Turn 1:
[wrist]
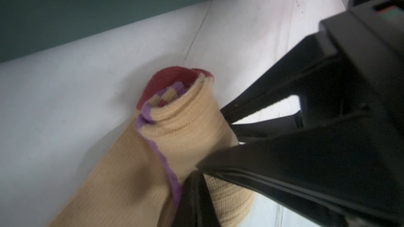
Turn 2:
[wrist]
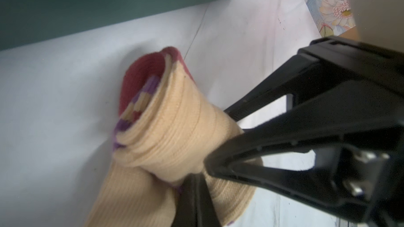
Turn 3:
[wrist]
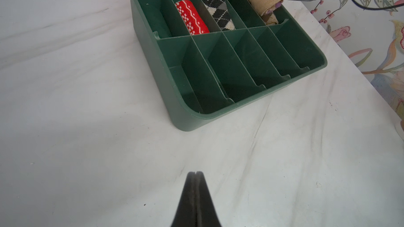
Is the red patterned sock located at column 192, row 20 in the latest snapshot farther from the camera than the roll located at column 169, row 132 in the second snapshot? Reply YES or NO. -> YES
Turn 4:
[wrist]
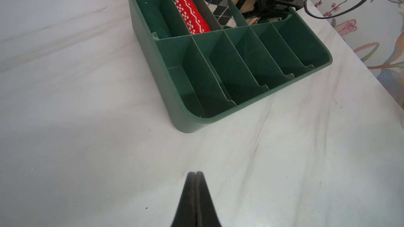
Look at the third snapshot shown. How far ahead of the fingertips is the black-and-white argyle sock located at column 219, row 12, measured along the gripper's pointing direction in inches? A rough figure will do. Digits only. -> 10
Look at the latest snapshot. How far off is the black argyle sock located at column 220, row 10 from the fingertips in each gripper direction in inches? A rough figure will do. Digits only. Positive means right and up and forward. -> +2, +4, +9
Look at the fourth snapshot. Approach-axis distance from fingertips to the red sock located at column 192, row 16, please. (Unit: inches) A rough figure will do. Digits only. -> 8
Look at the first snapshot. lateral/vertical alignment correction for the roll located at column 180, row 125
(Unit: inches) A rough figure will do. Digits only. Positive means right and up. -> +0, +2
